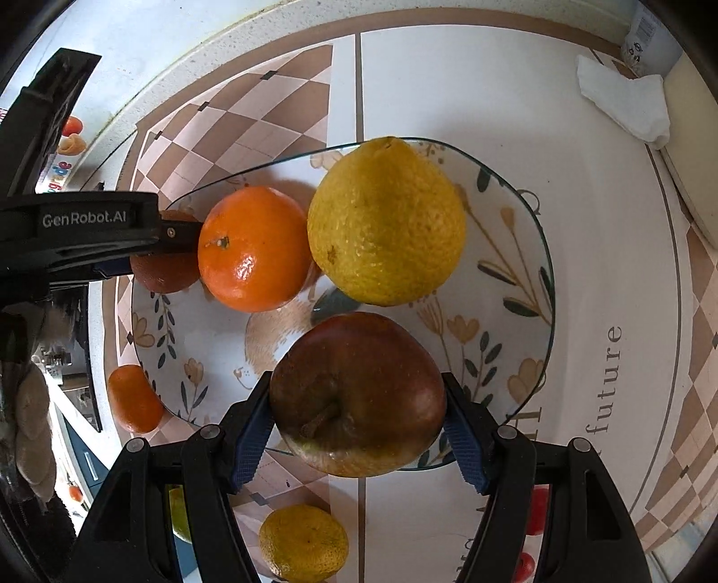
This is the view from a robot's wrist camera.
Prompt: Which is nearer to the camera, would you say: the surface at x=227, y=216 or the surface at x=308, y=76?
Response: surface at x=227, y=216

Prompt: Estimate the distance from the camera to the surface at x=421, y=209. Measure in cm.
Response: 7.9

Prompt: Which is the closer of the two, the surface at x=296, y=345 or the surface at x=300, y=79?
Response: surface at x=296, y=345

